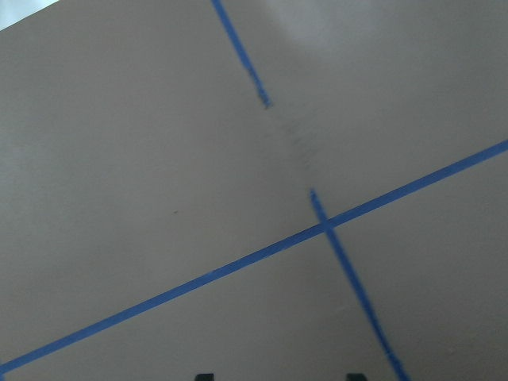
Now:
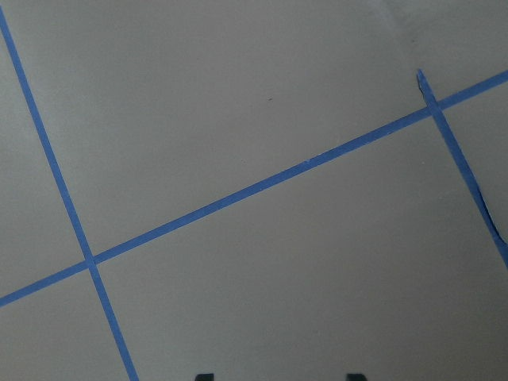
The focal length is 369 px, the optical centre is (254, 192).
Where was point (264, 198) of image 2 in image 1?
[168, 310]
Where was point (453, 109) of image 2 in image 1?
[343, 227]
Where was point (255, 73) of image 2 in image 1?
[164, 187]
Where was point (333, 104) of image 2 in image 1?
[234, 219]
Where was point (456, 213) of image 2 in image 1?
[348, 329]
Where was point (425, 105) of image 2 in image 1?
[317, 222]
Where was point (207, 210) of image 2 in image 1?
[113, 321]
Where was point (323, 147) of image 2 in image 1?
[224, 260]
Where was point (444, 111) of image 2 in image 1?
[334, 228]
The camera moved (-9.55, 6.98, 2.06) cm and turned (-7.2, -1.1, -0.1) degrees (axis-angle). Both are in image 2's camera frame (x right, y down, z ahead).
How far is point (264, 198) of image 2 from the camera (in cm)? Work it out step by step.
Match in image 1: (168, 310)
Lens distortion: small
With the camera's turn undone = (168, 310) rotated by (7.2, 1.1, 0.1) degrees = (178, 260)
Disparity in x = 178 - 264 = -86 px
Pixels from centre = 178 - 254 = -76 px
Depth = (focal length * move right - pixels from centre * move ahead) / disparity = (369 * (-9.55) - (-76) * 2.06) / (-86) = (-3523.95 - (-156.56)) / (-86) = -3367.39 / (-86) = 39.2 cm
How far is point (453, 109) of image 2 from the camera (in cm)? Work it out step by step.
Match in image 1: (343, 227)
Lens distortion: small
With the camera's turn undone = (343, 227) rotated by (7.2, 1.1, 0.1) degrees = (350, 181)
Disparity in x = 350 - 453 = -103 px
Pixels from centre = 350 - 254 = 96 px
Depth = (focal length * move right - pixels from centre * move ahead) / disparity = (369 * (-9.55) - 96 * 2.06) / (-103) = (-3523.95 - 197.76) / (-103) = -3721.71 / (-103) = 36.1 cm
